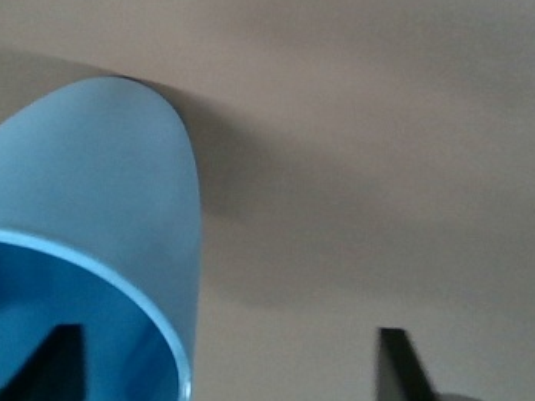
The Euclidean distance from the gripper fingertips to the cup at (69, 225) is 2.8 in.
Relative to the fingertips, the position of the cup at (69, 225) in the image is higher.
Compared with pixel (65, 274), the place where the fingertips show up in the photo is lower.
